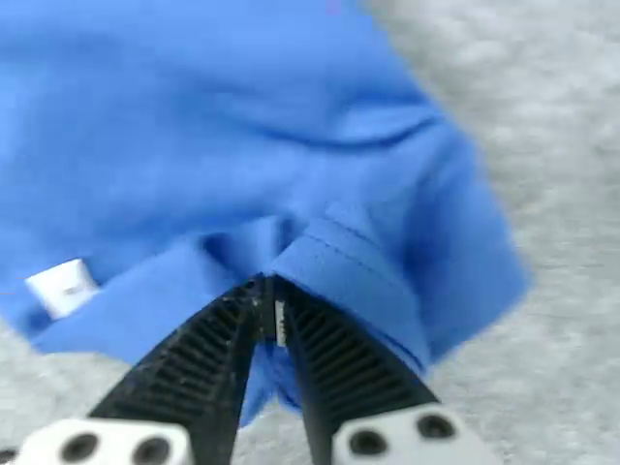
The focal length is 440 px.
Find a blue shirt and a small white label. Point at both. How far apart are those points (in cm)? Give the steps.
Blue shirt: pixel (243, 145), depth ≈ 13.7 cm
Small white label: pixel (63, 287), depth ≈ 15.0 cm
Gap across the image ≈ 7.8 cm
Depth gap = 15.0 - 13.7 = 1.3 cm
Total distance = sqrt(gap across the image^2 + depth gap^2) = sqrt(7.8^2 + 1.3^2) = 7.9 cm
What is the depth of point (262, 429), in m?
0.218
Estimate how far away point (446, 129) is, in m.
0.134
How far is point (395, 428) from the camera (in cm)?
7.7
